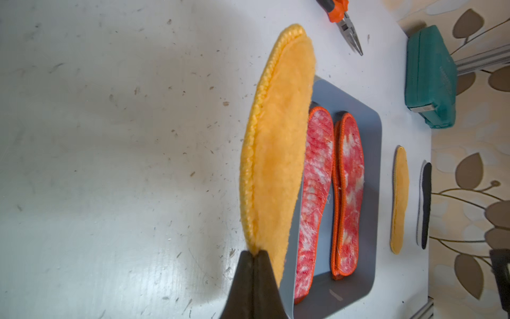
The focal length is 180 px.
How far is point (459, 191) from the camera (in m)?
0.574
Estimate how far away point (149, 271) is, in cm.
15.1
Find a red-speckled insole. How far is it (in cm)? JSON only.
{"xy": [319, 155], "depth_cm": 24.3}
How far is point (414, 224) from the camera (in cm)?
49.4
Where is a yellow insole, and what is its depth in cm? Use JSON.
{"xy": [275, 136], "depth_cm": 9.7}
